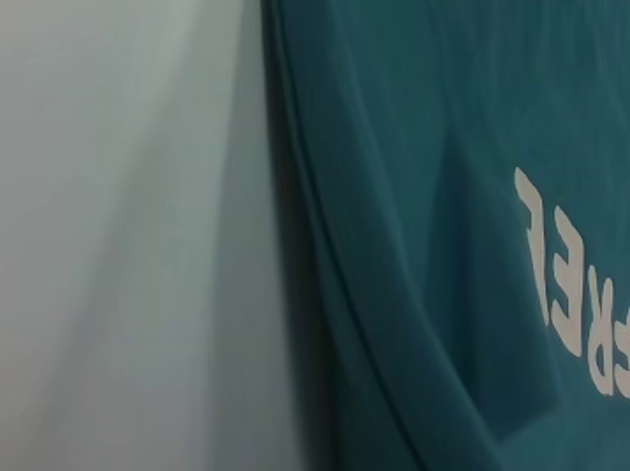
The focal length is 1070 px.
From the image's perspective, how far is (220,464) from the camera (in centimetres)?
21.2

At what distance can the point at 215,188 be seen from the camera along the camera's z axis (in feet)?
0.726

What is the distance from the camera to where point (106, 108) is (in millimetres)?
195

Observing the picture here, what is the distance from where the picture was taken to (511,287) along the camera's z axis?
0.310 meters

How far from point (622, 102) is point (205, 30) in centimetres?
34.3

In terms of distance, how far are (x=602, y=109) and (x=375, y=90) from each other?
0.236m

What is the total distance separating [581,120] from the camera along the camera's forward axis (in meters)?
0.455

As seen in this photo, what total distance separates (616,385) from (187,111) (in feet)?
0.965

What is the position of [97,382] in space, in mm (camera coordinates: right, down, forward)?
(-37, 25, 185)

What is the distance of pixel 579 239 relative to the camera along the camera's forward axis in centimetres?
43.1

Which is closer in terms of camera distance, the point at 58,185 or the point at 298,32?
the point at 58,185

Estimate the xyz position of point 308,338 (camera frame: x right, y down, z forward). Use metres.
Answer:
(-0.001, 0.023, 0.246)

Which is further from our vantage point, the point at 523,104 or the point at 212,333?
the point at 523,104

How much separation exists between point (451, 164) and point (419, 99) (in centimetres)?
2.2

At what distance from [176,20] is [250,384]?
0.252 ft

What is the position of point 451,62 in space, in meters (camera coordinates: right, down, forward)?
(0.043, -0.055, 0.336)

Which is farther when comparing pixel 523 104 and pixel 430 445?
pixel 523 104

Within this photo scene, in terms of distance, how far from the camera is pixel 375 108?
0.283 m

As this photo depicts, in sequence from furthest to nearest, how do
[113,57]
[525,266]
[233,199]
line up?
1. [525,266]
2. [233,199]
3. [113,57]

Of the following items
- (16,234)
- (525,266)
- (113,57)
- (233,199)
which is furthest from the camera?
(525,266)

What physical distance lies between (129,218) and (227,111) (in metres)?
0.042

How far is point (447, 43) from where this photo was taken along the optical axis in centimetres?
33.7

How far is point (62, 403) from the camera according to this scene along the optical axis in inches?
6.98
